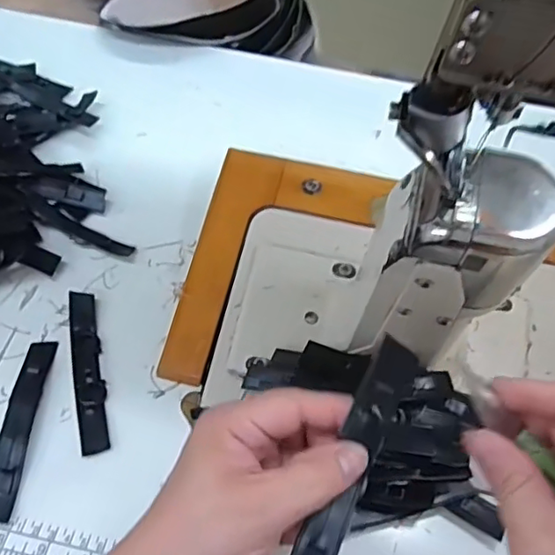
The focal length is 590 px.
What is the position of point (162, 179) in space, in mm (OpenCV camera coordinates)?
(-99, -82, 512)

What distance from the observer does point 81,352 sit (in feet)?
1.324

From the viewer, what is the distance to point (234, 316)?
418mm

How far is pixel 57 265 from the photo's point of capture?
1.455 ft

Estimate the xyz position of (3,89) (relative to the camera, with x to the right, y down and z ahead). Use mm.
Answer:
(-244, -166, 541)

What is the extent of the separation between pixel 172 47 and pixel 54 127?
0.518 ft

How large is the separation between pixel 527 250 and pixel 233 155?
28.5cm

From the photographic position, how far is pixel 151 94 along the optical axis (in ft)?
1.881

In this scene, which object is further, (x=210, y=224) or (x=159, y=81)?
(x=159, y=81)

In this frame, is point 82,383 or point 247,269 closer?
point 82,383

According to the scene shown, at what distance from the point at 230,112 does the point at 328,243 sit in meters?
0.198

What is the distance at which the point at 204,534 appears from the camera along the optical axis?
0.221 m

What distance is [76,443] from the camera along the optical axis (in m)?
0.364

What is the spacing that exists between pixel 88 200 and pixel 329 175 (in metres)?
0.195

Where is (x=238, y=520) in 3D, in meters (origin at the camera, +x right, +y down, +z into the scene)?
(-0.015, 0.095, 0.224)

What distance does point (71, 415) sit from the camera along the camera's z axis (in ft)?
1.236

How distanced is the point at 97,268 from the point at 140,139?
146 millimetres

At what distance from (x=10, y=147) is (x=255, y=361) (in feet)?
0.920

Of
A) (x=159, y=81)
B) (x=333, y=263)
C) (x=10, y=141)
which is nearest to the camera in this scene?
(x=333, y=263)

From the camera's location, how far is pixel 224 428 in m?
0.250

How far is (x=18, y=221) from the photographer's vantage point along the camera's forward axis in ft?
1.454

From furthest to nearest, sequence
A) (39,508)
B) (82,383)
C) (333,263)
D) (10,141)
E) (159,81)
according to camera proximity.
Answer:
(159,81) > (10,141) > (333,263) > (82,383) > (39,508)

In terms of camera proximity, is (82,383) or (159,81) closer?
(82,383)
